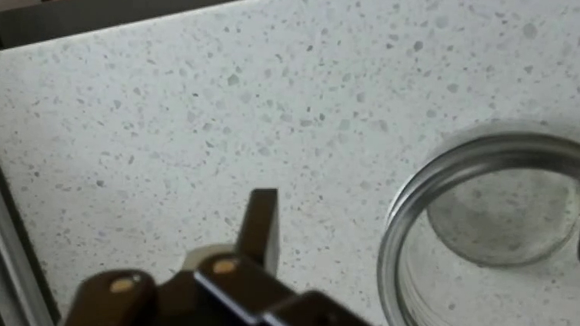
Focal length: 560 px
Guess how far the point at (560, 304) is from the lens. roughly 9.5 inches
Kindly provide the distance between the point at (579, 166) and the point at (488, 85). roughly 1.8 inches
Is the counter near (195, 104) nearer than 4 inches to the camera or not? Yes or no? no
